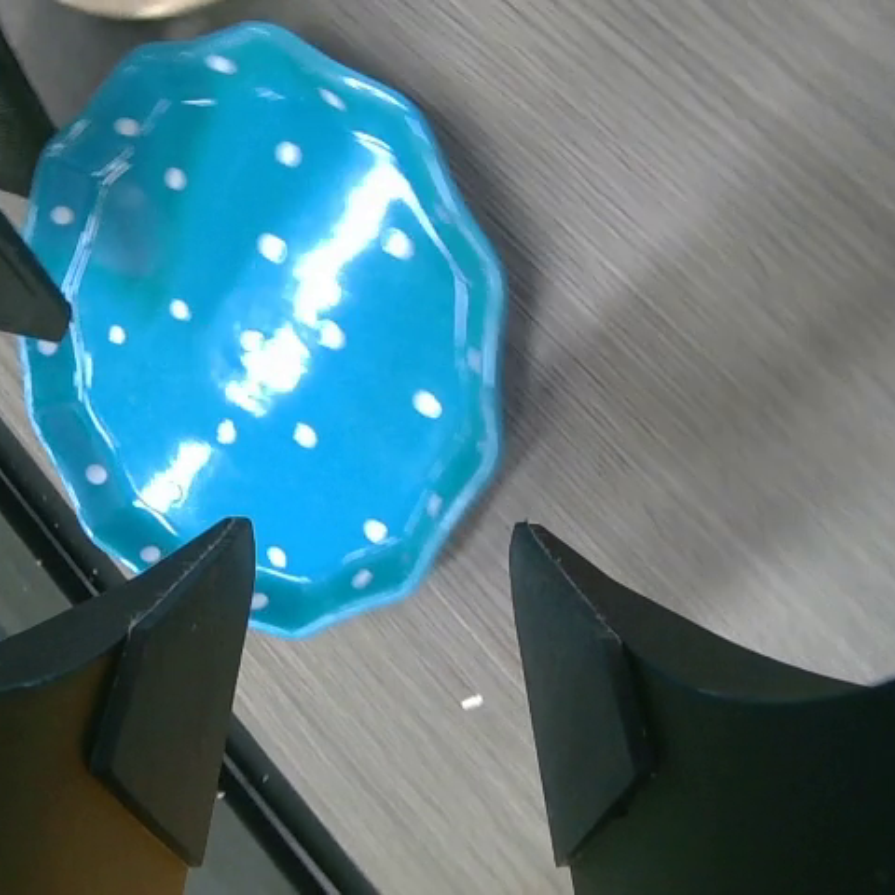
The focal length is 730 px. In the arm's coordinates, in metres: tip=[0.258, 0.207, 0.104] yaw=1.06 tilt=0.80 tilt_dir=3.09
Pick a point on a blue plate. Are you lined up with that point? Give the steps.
Blue plate: at (260, 241)
Going straight down, the gripper lands at: (487, 468)
Gap right in the picture ≈ -0.082 m
Gap up in the picture ≈ 0.069 m
Picture right, in the arm's axes = (cos(yaw), sin(yaw)) = (cos(1.06), sin(1.06)) = (0.489, 0.872)
Picture up, in the arm's axes = (-sin(yaw), cos(yaw)) = (-0.872, 0.489)
Move = gap right × picture right + gap up × picture up = -0.082 × (0.489, 0.872) + 0.069 × (-0.872, 0.489) = (-0.100, -0.038) m
Goal = tip + move = (0.258, 0.207) + (-0.100, -0.038) = (0.158, 0.169) m
Distance to move = √((-0.100)² + (-0.038)²) = 0.107 m
Lined up (within 0.02 m)? 0.107 ≥ 0.02, so no
